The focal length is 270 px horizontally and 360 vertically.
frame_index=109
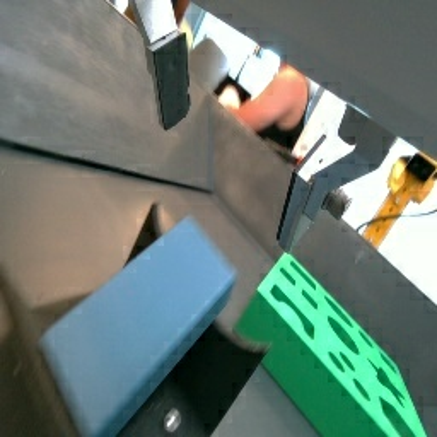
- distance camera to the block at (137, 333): 14.2 cm
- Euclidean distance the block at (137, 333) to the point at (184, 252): 4.8 cm
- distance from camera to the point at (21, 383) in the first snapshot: 14.6 cm
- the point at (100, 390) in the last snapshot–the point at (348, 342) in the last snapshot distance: 37.4 cm
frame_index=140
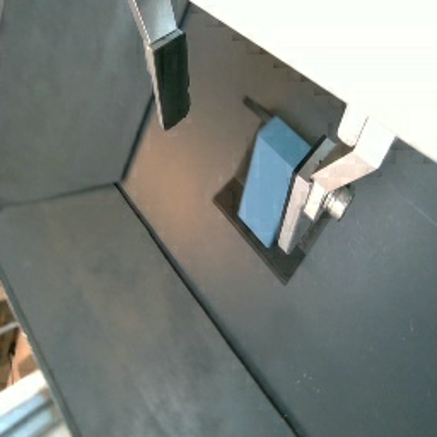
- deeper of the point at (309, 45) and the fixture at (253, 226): the fixture at (253, 226)
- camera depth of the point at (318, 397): 33.2 cm
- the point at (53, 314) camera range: 39.3 cm
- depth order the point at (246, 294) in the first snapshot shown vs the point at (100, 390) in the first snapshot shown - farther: the point at (246, 294) in the first snapshot shown
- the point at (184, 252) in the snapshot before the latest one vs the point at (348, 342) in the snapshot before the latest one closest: the point at (184, 252) in the snapshot before the latest one
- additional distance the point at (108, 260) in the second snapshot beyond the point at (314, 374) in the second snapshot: 9.1 cm
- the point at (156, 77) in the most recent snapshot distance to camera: 14.2 cm
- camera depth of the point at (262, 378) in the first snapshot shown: 28.4 cm
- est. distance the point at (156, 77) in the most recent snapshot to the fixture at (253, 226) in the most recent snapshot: 20.0 cm
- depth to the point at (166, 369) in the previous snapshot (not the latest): 15.1 cm
